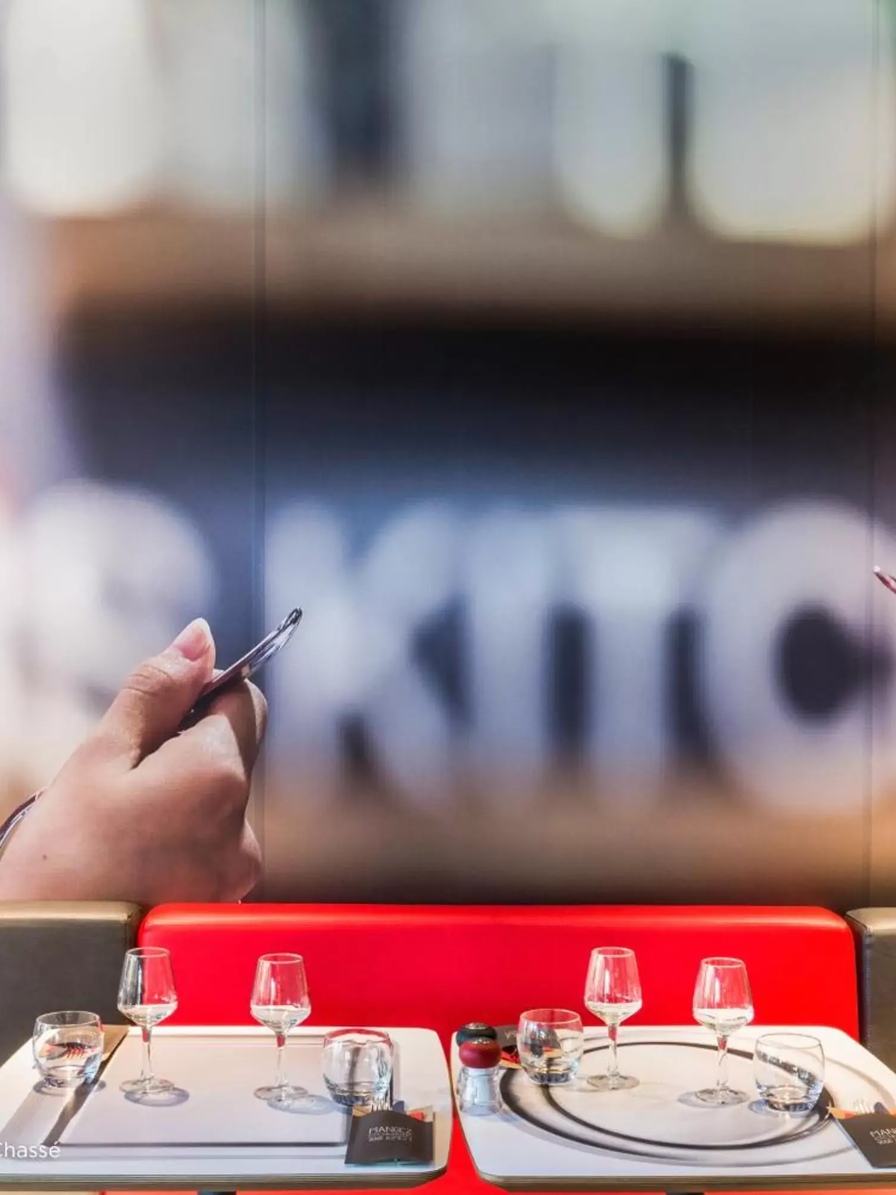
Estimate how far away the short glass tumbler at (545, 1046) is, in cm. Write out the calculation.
Endpoints: (549, 1008), (549, 1086)
True size ≈ 11.4 cm
Size in pixels = 1086 - 1008 = 78 px
Focal length ≈ 1410 px
Distance from the camera = focal length × true size / size in pixels = 1410 × 11.4 / 78 = 206.1 cm
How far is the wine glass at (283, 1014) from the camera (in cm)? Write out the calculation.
Endpoints: (276, 952), (287, 1100)
True size ≈ 22.1 cm
Size in pixels = √((287 - 276)² + (1100 - 952)²) = 148 px
Distance from the camera = focal length × true size / size in pixels = 1410 × 22.1 / 148 = 210.5 cm
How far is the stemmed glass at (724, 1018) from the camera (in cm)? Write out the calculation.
Endpoints: (723, 957), (723, 1104)
True size ≈ 21.5 cm
Size in pixels = 1104 - 957 = 147 px
Distance from the camera = focal length × true size / size in pixels = 1410 × 21.5 / 147 = 206.2 cm
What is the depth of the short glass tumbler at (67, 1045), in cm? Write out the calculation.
Endpoints: (67, 1010), (67, 1089)
True size ≈ 11.4 cm
Size in pixels = 1089 - 1010 = 79 px
Distance from the camera = focal length × true size / size in pixels = 1410 × 11.4 / 79 = 203.5 cm
